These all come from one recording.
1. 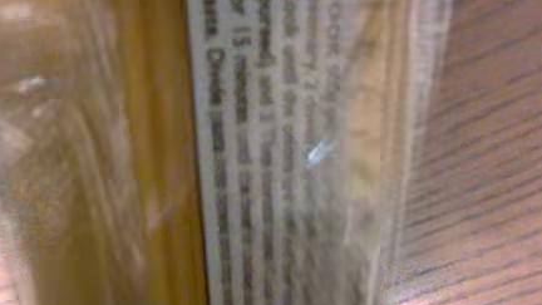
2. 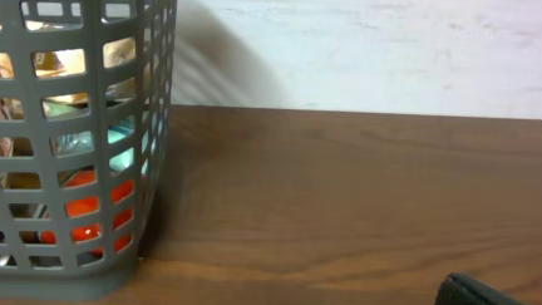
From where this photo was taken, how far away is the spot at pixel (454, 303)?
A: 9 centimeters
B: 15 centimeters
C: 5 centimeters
A: 9 centimeters

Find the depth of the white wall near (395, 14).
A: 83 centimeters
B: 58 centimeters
B: 58 centimeters

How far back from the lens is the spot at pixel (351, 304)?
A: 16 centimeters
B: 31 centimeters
B: 31 centimeters

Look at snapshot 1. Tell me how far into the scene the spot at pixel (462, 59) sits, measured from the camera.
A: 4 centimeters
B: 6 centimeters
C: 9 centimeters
C: 9 centimeters

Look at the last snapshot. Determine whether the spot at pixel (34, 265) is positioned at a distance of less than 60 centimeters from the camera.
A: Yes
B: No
A: Yes

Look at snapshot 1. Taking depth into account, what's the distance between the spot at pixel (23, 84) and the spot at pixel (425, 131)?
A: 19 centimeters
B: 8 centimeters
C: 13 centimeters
B: 8 centimeters

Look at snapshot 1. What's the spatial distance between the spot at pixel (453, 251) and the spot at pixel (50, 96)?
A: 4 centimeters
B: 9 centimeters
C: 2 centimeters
B: 9 centimeters

